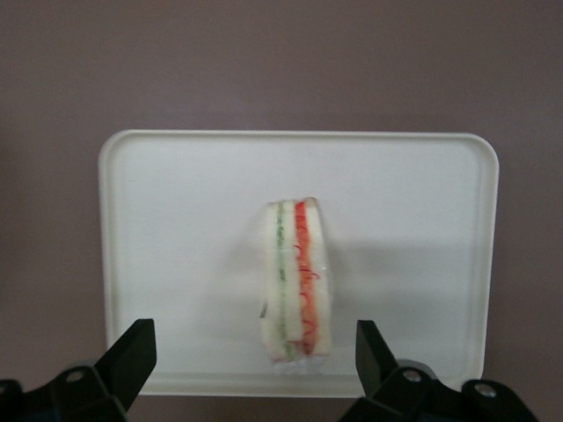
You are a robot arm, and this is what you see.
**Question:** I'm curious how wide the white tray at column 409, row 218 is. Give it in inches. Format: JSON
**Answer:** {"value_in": 10.5}

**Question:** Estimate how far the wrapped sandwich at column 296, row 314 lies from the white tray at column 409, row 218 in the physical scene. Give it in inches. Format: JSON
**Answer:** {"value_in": 5.8}

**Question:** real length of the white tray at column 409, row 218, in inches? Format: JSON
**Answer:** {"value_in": 15.1}

